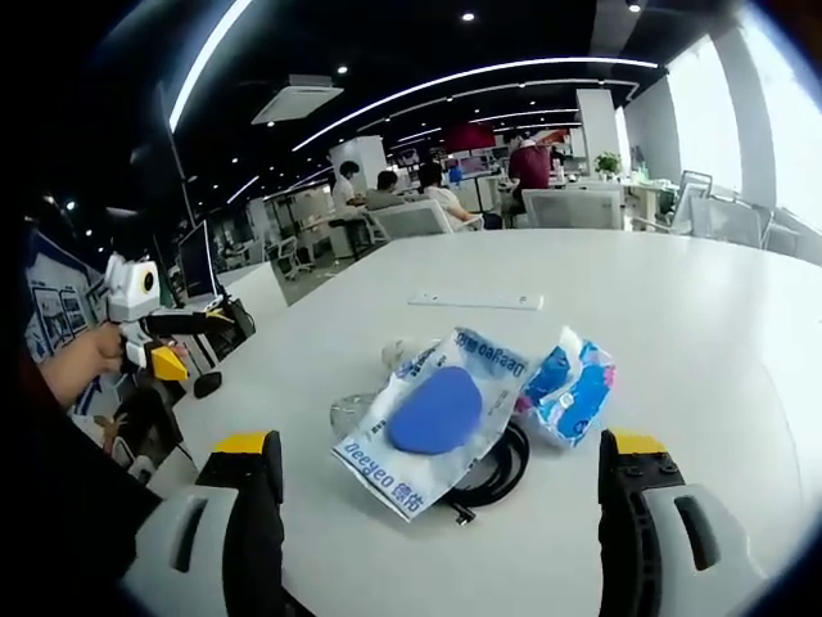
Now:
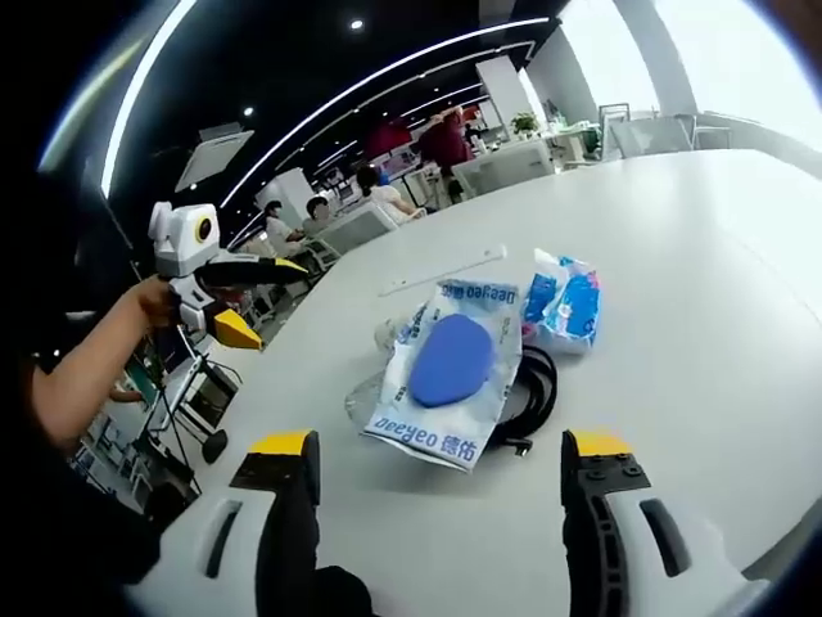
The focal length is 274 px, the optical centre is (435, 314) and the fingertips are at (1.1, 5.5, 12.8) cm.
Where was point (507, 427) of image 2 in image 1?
[461, 494]
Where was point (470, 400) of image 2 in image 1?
[438, 458]
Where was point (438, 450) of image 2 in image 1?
[389, 493]
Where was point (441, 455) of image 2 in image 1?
[390, 498]
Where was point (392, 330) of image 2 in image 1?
[399, 354]
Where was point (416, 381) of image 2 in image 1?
[397, 420]
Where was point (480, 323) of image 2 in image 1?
[479, 386]
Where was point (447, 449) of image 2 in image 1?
[397, 494]
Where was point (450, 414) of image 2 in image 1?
[414, 464]
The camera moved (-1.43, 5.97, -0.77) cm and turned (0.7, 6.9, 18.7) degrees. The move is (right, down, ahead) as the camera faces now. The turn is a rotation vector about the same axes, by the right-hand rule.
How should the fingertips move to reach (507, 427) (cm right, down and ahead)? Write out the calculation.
In image 1: (461, 494)
Lens distortion: too large to triangulate
Depth ≈ 24.4 cm
Right of the camera ≈ 7.0 cm
Down from the camera ≈ 11.0 cm
From the fingertips = (right, down, depth) - fingertips = (7.0, 11.0, 24.4) - (1.1, 5.5, 12.8) = (5.9, 5.5, 11.6) cm
Would the fingertips close on that exact spot? no
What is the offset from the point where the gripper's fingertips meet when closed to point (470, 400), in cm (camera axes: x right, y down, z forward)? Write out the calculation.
In image 1: (438, 458)
Lens distortion: too large to triangulate
Depth ≈ 25.4 cm
Right of the camera ≈ 3.4 cm
Down from the camera ≈ 8.3 cm
From the fingertips = (right, down, depth) - fingertips = (3.4, 8.3, 25.4) - (1.1, 5.5, 12.8) = (2.3, 2.8, 12.6) cm
Would the fingertips close on that exact spot? no
